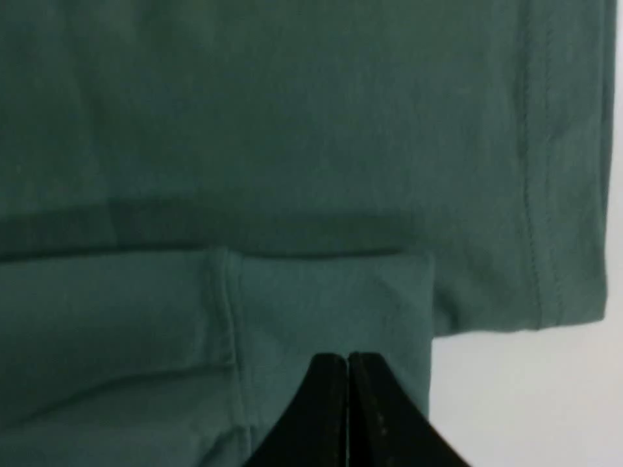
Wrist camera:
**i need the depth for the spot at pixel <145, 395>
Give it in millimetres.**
209 millimetres

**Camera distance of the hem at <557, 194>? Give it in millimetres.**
210 millimetres

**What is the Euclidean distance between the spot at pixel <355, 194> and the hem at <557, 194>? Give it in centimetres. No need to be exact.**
7 centimetres

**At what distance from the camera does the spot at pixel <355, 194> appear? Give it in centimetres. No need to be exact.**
20 centimetres

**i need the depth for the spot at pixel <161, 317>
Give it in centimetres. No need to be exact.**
20 centimetres

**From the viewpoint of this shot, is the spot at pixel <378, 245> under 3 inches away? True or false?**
false

